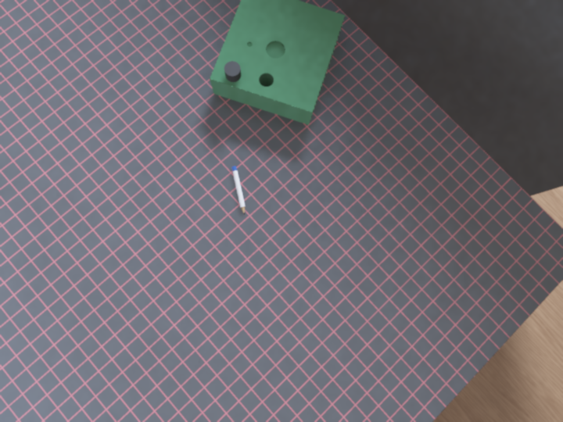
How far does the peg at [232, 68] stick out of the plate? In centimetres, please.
2.2 centimeters
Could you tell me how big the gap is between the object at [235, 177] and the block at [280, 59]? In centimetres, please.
12.7 centimeters
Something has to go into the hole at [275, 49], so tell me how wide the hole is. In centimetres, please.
3.6 centimeters
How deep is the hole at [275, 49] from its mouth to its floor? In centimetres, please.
0.7 centimeters
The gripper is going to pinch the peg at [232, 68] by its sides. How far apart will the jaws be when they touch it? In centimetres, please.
2.9 centimeters
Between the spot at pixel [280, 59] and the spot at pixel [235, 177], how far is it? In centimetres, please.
23.3 centimeters
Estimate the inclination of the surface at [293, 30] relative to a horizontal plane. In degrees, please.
0 deg
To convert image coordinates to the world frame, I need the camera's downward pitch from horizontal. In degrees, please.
80 deg
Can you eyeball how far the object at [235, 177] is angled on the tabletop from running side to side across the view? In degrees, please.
77 deg
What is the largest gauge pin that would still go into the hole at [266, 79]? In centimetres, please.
2.7 centimeters
